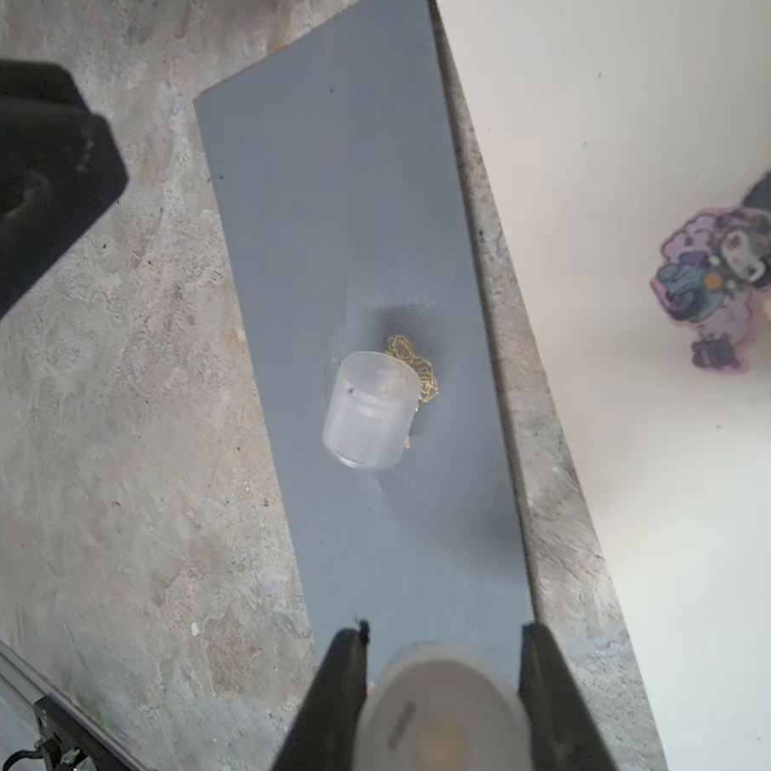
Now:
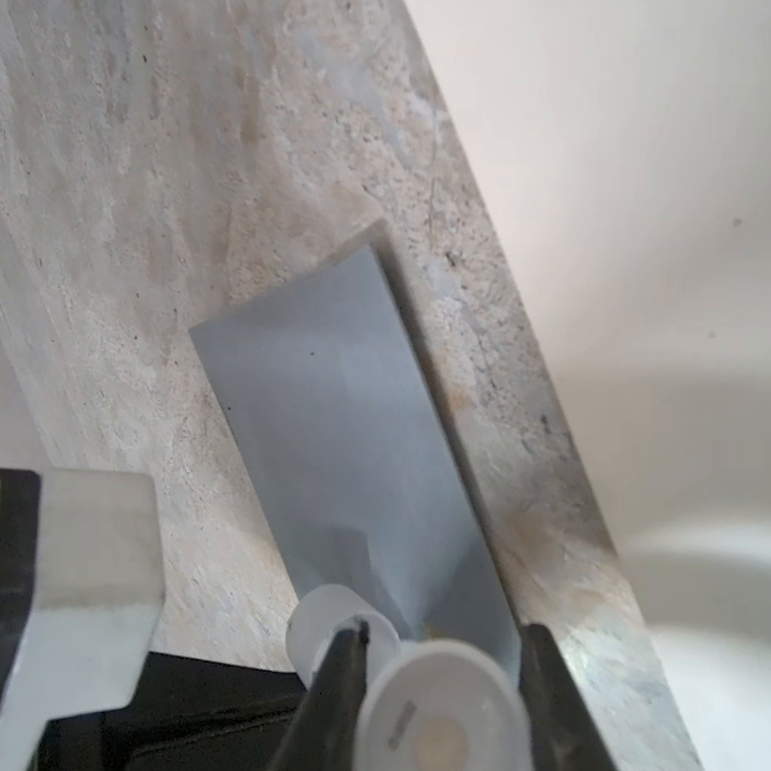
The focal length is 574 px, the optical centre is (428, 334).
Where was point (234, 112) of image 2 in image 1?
[263, 30]
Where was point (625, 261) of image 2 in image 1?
[540, 107]
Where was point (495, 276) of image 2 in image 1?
[457, 133]
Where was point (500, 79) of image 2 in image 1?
out of view
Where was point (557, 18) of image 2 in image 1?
out of view
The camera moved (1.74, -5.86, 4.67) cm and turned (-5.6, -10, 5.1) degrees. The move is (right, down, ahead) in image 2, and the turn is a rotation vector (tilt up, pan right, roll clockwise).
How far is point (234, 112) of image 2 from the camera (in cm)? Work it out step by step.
In image 1: (263, 30)
Lens distortion: small, but non-square pixels can throw off triangulation
Estimated depth ≈ 14.4 cm
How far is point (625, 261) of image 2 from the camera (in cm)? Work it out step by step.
In image 1: (540, 107)
Lens distortion: small, but non-square pixels can throw off triangulation
Estimated depth ≈ 8.1 cm
